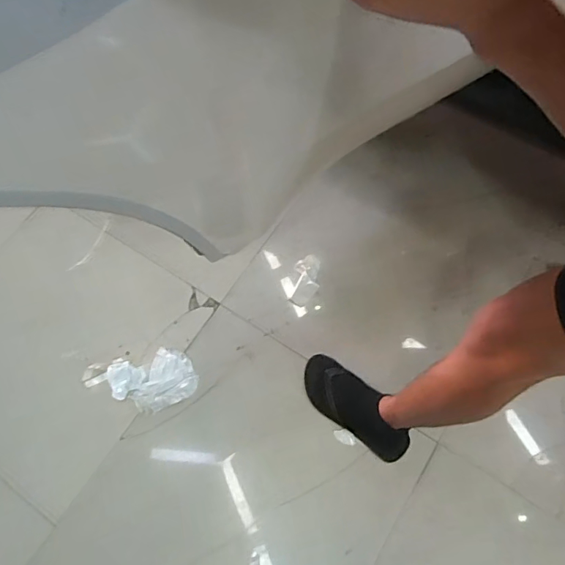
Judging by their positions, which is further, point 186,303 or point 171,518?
point 186,303

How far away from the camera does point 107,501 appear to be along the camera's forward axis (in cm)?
105.2

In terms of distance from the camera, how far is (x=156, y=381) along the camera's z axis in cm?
114.2

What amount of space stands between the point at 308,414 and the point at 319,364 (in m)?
0.125

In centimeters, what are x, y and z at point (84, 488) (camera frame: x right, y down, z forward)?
(-43.7, 45.5, 105.9)

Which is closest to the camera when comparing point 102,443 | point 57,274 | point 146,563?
point 146,563

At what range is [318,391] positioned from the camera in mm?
1073

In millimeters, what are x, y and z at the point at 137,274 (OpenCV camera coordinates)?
(-400, -21, 1318)

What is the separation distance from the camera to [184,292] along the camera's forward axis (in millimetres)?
1289

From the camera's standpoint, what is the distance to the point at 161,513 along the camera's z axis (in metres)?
1.053

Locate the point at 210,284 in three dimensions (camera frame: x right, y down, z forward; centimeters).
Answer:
(-18.6, 0.5, 123.5)

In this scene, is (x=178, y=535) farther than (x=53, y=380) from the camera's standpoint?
No

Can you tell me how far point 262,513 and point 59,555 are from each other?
17.24 inches

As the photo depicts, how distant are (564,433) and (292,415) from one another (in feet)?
1.977

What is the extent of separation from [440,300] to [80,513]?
96.9 centimetres

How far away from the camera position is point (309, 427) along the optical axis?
3.682ft

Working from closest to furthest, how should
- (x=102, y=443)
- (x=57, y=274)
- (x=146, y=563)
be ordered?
(x=146, y=563)
(x=102, y=443)
(x=57, y=274)

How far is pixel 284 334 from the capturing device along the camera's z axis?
118.7cm

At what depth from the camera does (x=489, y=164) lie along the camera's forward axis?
131.2 centimetres

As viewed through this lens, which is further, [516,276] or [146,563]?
[516,276]

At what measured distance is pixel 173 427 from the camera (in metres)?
1.127

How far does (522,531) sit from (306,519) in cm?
45.5

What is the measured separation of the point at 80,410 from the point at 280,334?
508 millimetres
